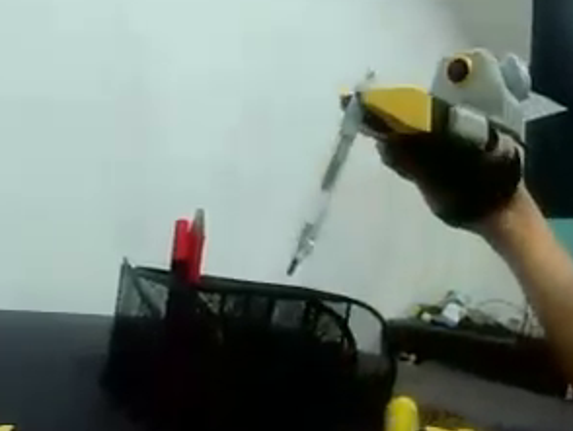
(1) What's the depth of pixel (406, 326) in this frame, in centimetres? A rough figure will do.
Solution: 133 centimetres or so.
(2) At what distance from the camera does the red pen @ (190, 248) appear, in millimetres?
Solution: About 259 millimetres.
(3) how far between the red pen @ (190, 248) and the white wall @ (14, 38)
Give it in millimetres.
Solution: Straight line: 431 millimetres.
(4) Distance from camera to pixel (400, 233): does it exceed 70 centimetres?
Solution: yes
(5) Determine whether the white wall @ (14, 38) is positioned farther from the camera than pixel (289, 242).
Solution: no
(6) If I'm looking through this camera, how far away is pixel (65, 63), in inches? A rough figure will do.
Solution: About 19 inches.
